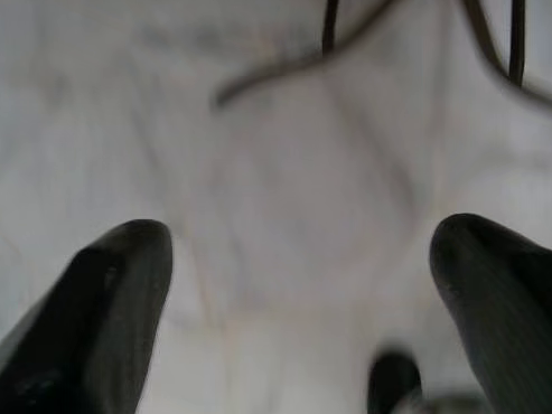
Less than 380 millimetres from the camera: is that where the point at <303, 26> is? no
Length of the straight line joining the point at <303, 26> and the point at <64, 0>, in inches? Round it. 19 inches
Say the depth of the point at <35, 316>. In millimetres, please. 63 millimetres
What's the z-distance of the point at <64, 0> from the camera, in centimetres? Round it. 91 centimetres
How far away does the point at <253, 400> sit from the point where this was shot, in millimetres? 665 millimetres
